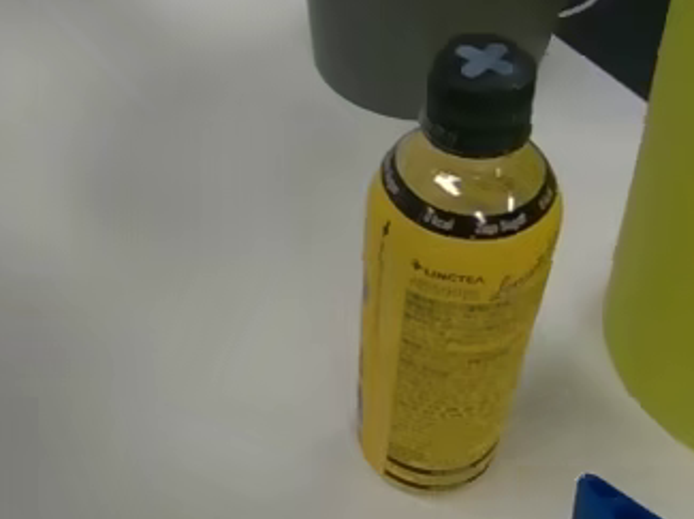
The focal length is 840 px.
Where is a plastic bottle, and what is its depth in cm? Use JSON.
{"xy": [460, 233], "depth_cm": 24.9}
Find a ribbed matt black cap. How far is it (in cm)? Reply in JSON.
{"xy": [470, 97], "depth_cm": 22.7}
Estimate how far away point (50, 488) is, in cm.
38.4
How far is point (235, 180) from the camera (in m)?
0.515
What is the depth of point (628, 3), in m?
1.951
